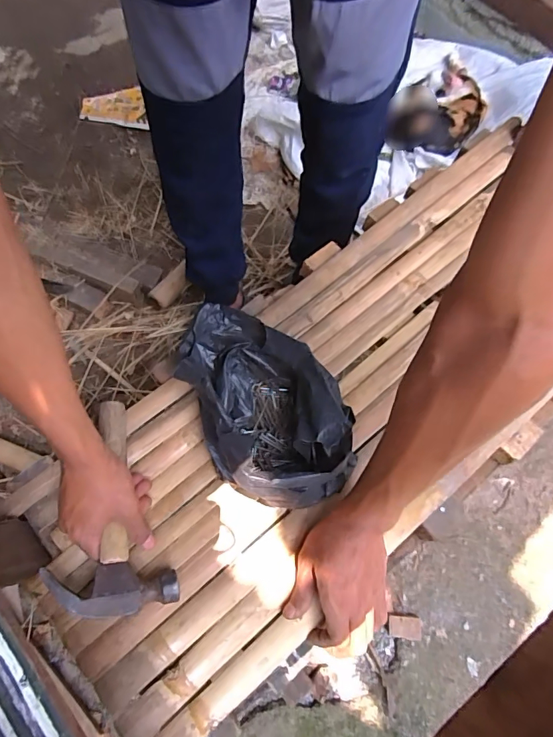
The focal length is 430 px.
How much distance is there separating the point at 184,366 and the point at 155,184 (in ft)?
3.157

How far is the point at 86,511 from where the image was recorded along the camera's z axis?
14.90 inches

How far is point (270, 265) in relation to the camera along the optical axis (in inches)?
44.35

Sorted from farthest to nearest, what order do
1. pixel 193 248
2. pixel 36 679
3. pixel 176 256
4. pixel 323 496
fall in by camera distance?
pixel 176 256 > pixel 193 248 > pixel 323 496 > pixel 36 679

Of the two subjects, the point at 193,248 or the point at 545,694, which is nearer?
the point at 545,694

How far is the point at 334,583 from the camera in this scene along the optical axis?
1.304 feet

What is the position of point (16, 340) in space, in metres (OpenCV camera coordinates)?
(-0.186, -0.019, 0.293)

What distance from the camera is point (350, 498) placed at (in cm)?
41.3

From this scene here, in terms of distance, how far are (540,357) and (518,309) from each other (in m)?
0.032

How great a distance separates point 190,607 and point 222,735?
11.5cm

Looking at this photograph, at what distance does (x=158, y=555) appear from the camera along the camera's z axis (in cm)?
43.1

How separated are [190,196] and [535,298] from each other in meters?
0.635

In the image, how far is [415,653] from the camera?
0.841 meters

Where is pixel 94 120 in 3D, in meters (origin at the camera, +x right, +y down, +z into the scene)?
(-0.555, -0.738, 1.312)

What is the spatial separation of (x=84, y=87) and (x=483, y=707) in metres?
1.704

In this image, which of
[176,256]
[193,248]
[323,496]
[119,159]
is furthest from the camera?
[119,159]

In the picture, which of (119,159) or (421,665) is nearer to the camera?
(421,665)

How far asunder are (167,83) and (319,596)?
621 mm

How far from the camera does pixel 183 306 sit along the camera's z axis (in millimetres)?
1037

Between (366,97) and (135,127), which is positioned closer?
(366,97)

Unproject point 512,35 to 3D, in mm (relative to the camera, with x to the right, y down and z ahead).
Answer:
(610, -870, 1297)

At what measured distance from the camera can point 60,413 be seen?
34.7 cm

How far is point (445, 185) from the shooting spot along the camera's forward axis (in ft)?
2.152
